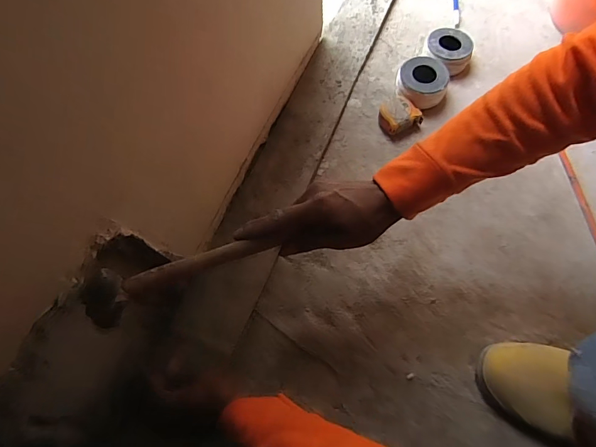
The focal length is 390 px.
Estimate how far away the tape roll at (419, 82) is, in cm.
70.4
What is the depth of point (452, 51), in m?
0.710
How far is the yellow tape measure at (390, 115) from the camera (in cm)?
68.8
